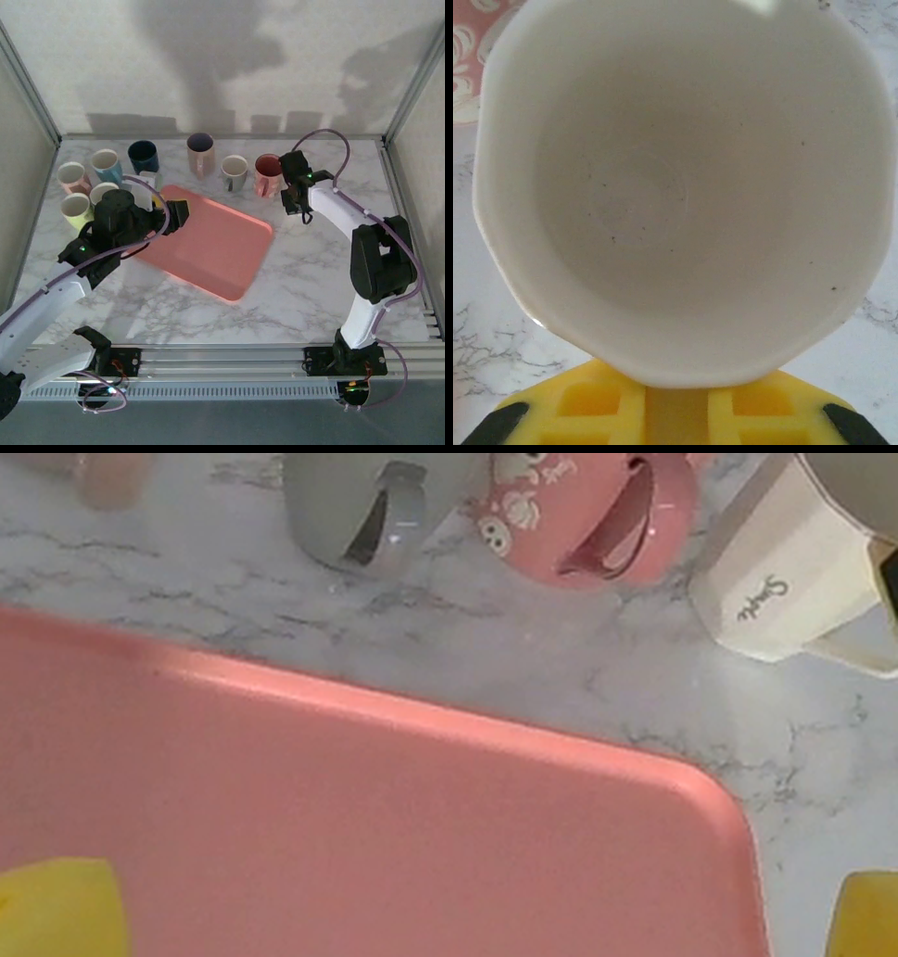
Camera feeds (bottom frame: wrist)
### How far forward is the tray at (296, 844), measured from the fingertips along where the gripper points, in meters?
About 0.20m.

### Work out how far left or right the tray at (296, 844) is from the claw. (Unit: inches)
Left by 3in.

